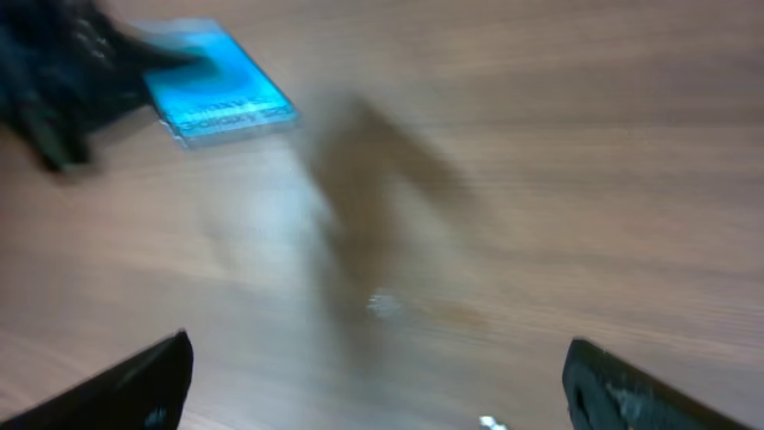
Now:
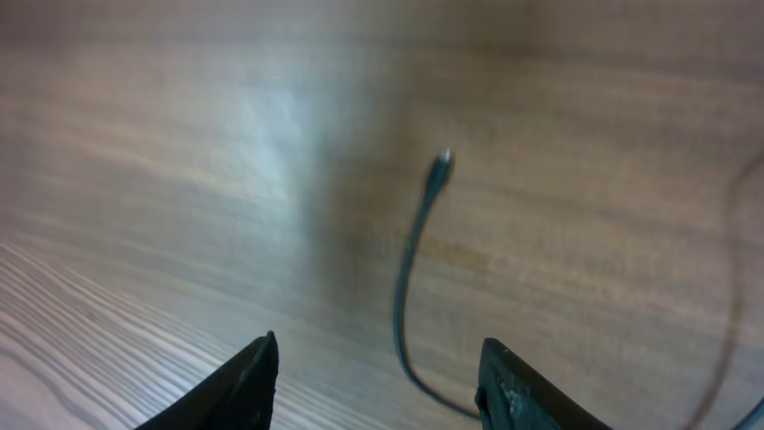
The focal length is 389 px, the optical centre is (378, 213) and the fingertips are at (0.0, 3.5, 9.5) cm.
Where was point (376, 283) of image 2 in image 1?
[379, 348]
